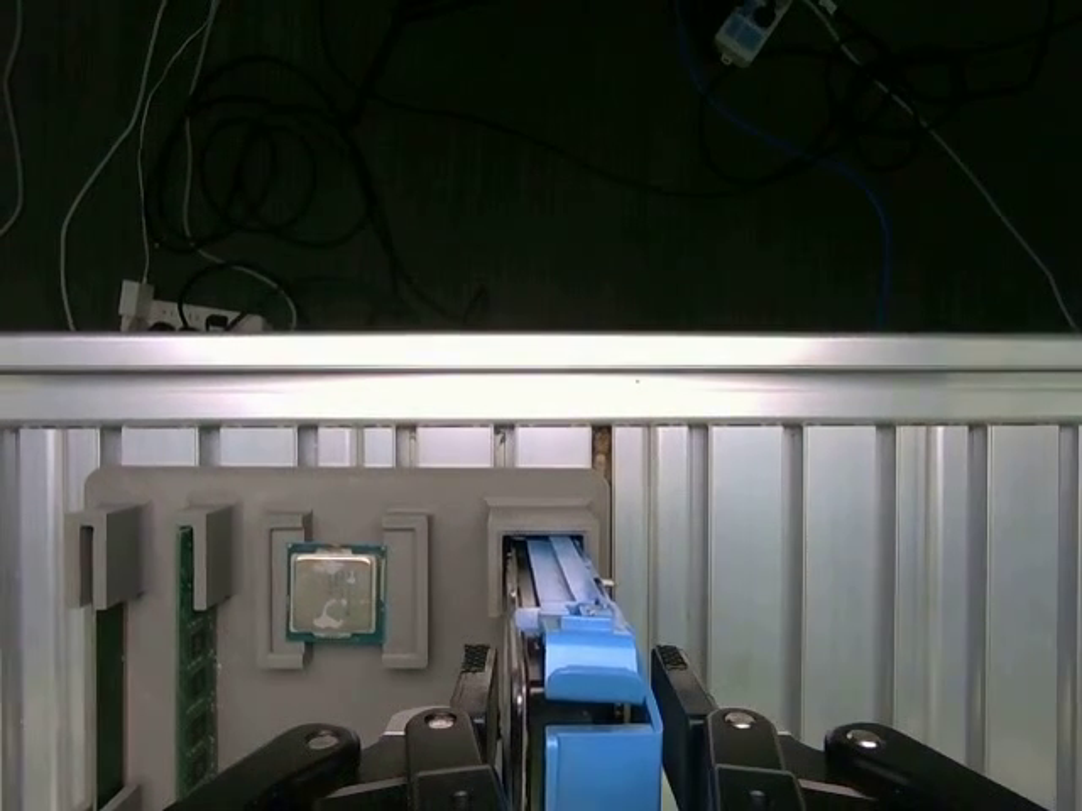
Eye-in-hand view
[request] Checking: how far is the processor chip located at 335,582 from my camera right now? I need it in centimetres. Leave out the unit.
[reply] 25.1
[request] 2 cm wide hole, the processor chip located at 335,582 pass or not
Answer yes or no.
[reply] No.
